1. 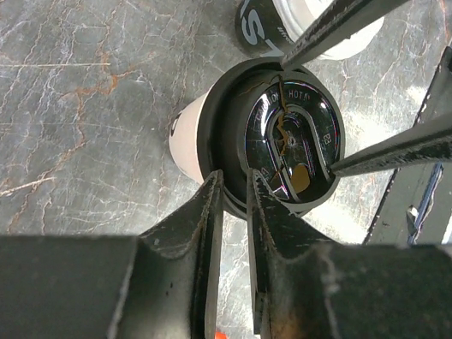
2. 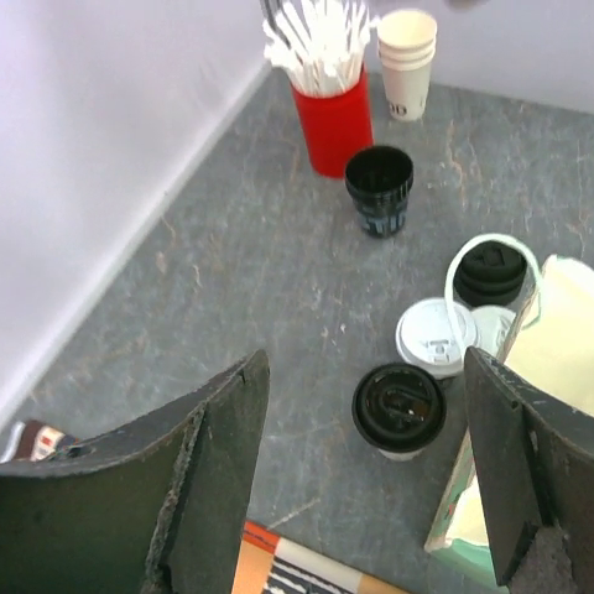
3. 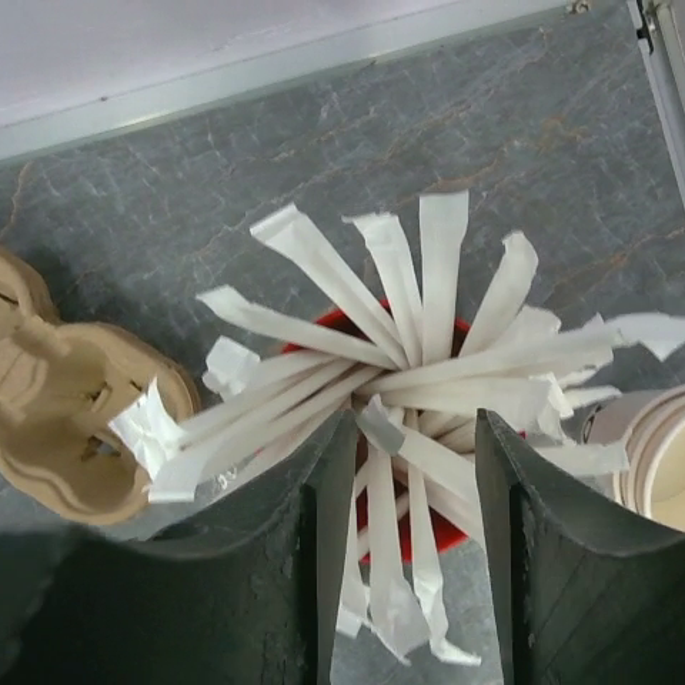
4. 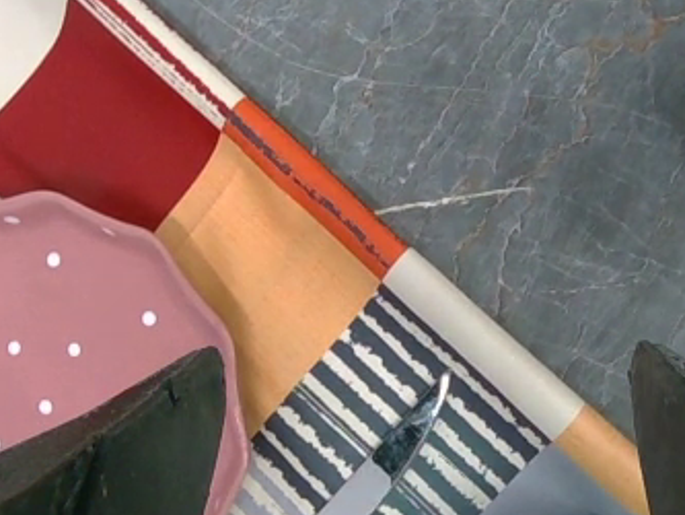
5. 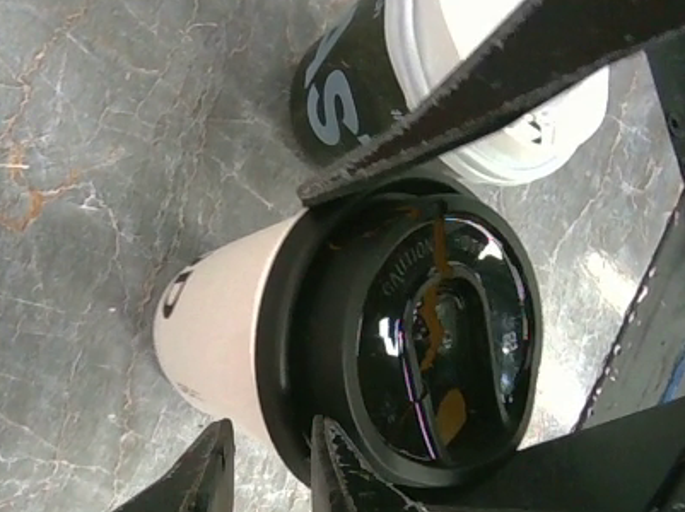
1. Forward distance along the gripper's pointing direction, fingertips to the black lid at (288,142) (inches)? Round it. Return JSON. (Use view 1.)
{"answer_in": 1}
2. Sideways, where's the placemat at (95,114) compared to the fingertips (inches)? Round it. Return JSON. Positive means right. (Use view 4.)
{"right_in": -6}
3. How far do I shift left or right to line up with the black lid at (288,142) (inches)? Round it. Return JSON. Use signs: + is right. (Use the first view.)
{"right_in": 1}
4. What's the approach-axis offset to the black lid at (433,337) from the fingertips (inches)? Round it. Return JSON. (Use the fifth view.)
{"answer_in": 1}
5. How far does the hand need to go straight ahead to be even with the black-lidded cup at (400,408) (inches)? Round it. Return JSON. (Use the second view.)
{"answer_in": 5}
